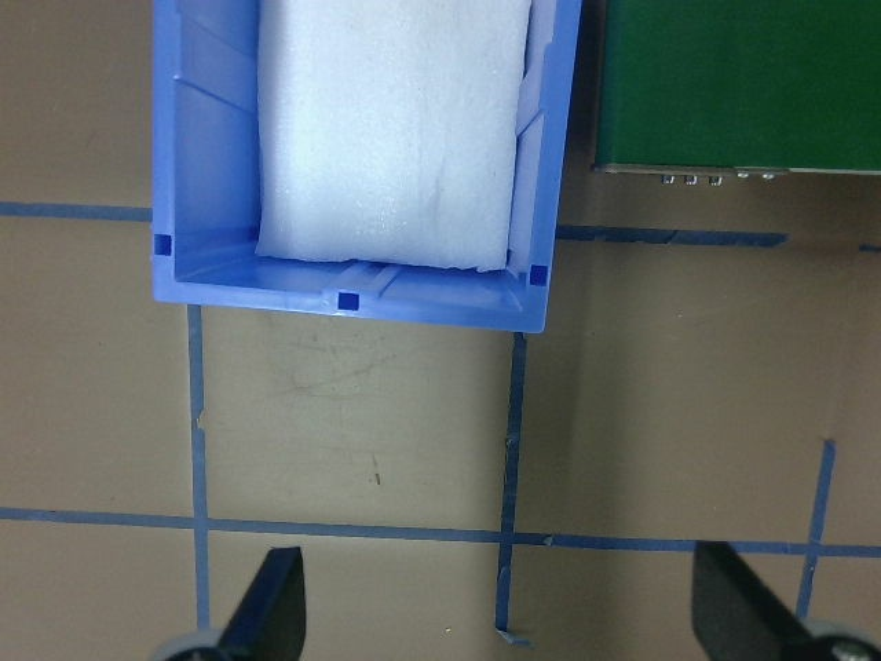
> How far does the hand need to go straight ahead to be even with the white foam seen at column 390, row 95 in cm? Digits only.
26.4
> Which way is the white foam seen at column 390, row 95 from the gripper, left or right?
left
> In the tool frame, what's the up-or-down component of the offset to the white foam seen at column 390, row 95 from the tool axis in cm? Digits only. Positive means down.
-17.9
